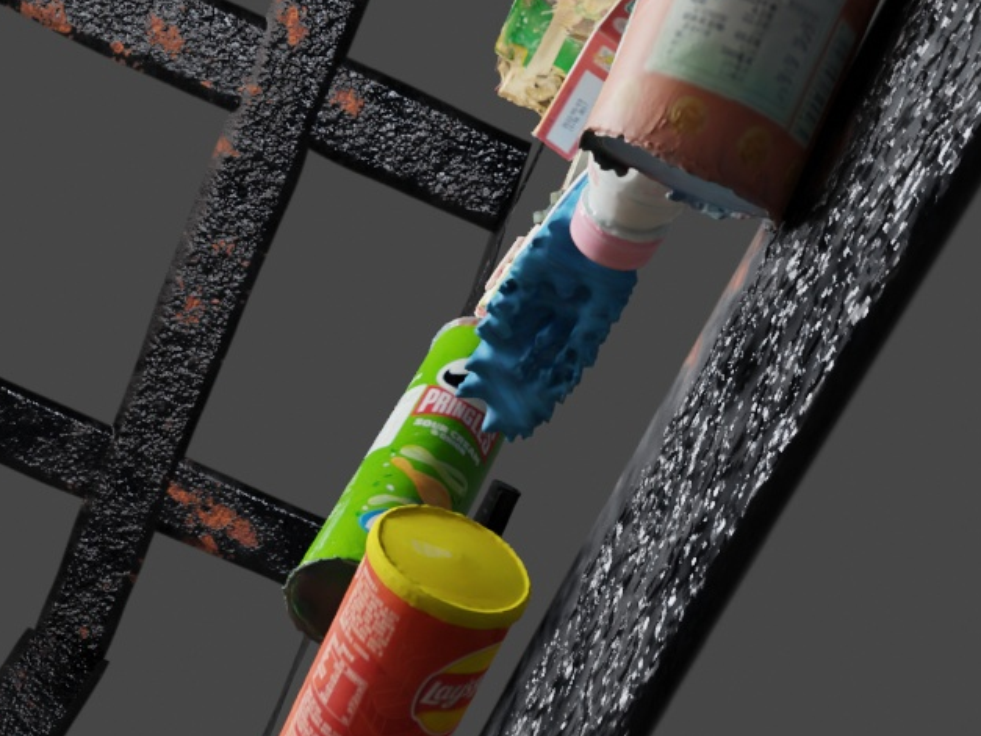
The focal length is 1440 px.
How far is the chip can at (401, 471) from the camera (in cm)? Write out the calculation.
Opposite edges: (477, 328), (296, 628)
True span across the view ≈ 20.1 cm
Span in the image = √((477 − 296)² + (628 − 328)²) = 350 px
Depth = focal length × true span / span in the image = 1440 × 20.1 / 350 = 82.7 cm
